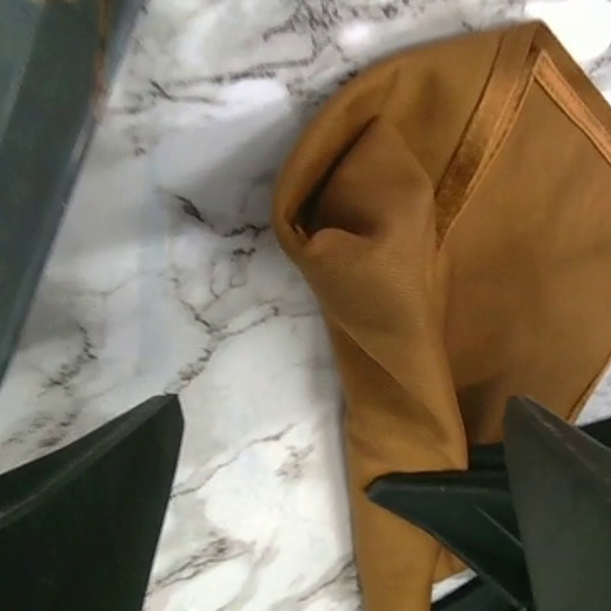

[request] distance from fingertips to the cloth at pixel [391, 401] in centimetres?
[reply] Approximately 6.7 cm.
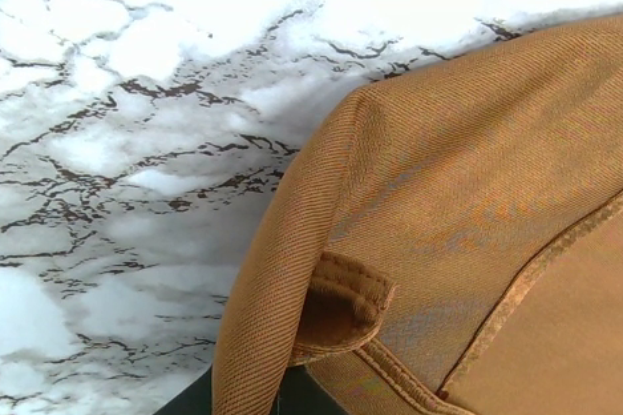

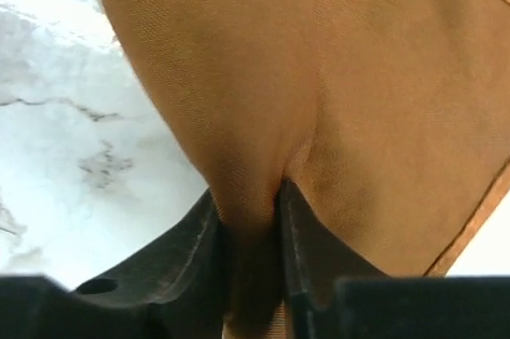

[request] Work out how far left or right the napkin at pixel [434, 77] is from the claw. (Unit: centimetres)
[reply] Around 5.5 cm right.
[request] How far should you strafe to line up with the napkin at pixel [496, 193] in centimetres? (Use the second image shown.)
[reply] Around 6.7 cm right.
